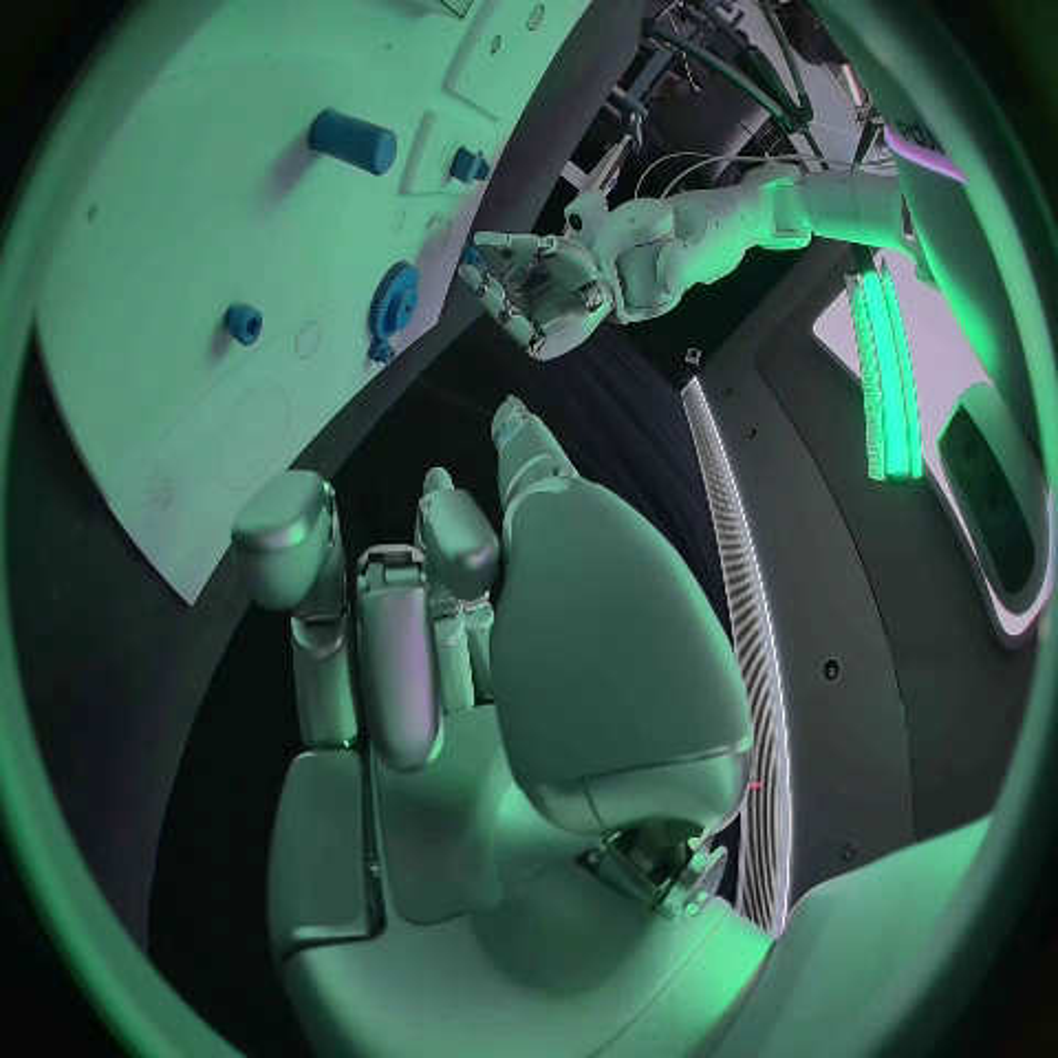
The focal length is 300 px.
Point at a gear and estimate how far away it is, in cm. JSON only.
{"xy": [393, 298], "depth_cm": 21.1}
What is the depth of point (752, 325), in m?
2.057
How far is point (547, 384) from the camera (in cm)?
119.9
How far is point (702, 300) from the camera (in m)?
2.309
